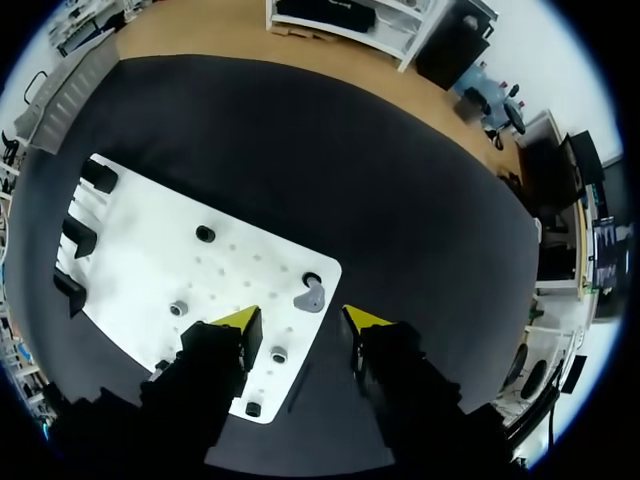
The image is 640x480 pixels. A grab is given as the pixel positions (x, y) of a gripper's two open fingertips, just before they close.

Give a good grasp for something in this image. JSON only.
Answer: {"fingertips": [[277, 283], [335, 294]]}

